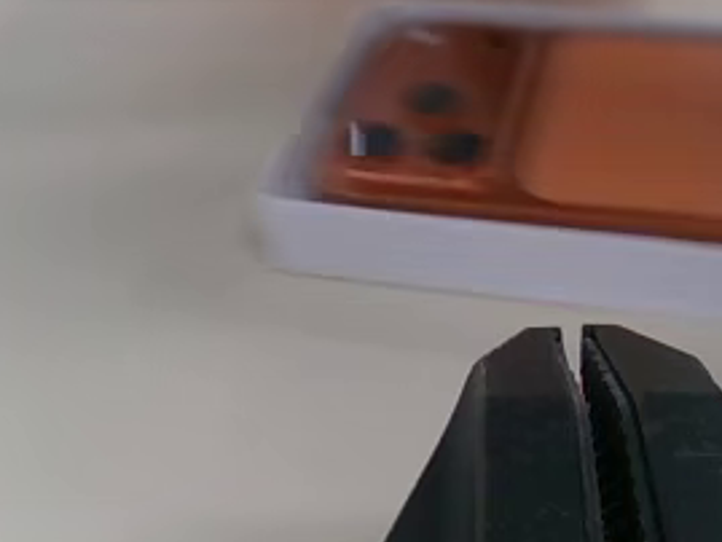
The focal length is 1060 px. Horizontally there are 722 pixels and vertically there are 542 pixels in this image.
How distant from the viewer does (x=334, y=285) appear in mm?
230

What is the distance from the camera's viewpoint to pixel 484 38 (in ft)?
0.87

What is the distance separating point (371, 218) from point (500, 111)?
0.04 metres

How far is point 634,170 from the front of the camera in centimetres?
22.4

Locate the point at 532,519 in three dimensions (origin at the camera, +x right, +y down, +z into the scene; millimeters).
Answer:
(11, 16, 66)

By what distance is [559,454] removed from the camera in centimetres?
7.1

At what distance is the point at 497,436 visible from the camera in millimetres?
74

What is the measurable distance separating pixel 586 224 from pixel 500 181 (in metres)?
0.02

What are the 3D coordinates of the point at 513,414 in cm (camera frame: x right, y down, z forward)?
(1.1, 1.0, 7.6)

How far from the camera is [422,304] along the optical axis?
22.3cm

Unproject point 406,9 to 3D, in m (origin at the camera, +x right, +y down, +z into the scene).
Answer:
(0.013, -0.070, 0.283)

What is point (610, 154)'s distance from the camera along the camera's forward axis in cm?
22.9

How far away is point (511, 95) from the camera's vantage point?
248 millimetres

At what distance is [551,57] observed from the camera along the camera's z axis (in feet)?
0.84

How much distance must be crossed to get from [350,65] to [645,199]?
0.09 metres

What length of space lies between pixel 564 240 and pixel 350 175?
49 millimetres
